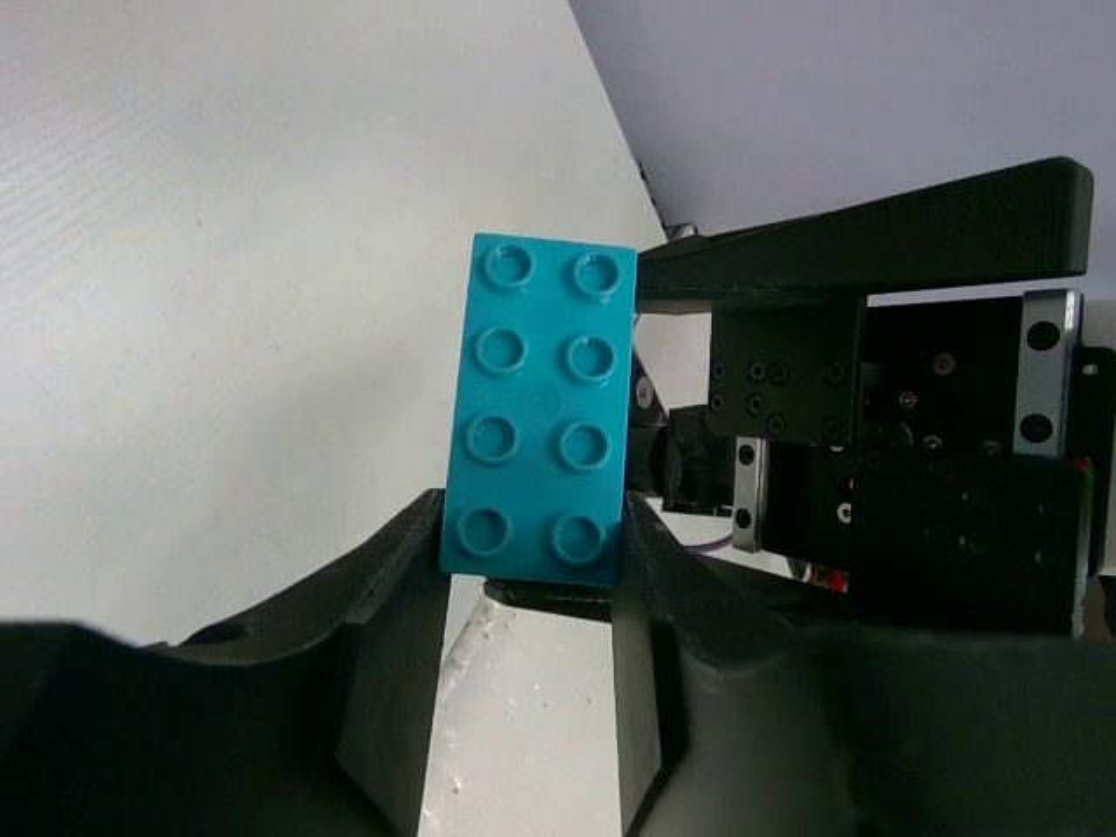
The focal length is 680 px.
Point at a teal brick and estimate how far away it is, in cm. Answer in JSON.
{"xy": [537, 410], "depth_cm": 12.9}
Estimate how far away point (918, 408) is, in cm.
17.3
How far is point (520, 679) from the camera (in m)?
0.506
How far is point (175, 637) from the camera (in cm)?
31.0
